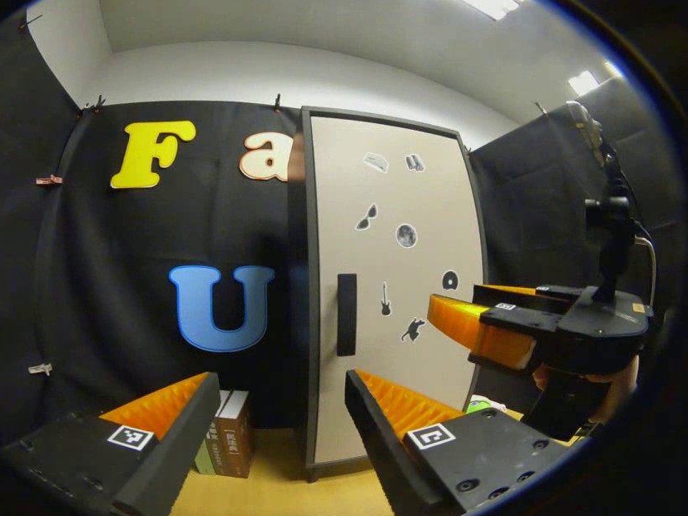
Operator: Estimate the distance between the camera and pixel column 87, row 274. In cm, please. Tell me briefly.
Robot: The depth at pixel column 87, row 274 is 52.8 centimetres.
Operator: In this image, which is closer: pixel column 231, row 308 or pixel column 486, row 122? Use a full sentence.
Robot: Between pixel column 231, row 308 and pixel column 486, row 122, the lens is nearest to pixel column 231, row 308.
Operator: Work out how far pixel column 254, row 327 is from the camera's viewpoint. In cm, please. Use a full sentence.
Robot: The distance from the camera to pixel column 254, row 327 is 79.3 centimetres.
Operator: Which of pixel column 126, row 128 and pixel column 195, row 87 is at the greater distance from the camera? Use a full sentence.
Robot: Of pixel column 126, row 128 and pixel column 195, row 87, the one sitting further away is pixel column 195, row 87.
Operator: Please report the distance between the lens and pixel column 189, row 369. In cm, please. Use a full sentence.
Robot: From the viewpoint of this photo, pixel column 189, row 369 is 68.0 centimetres away.
Operator: Can you estimate how far pixel column 231, row 308 is from pixel column 189, row 369, in cm? Use a full sentence.
Robot: The 3D distance between pixel column 189, row 369 and pixel column 231, row 308 comes to 28.3 centimetres.
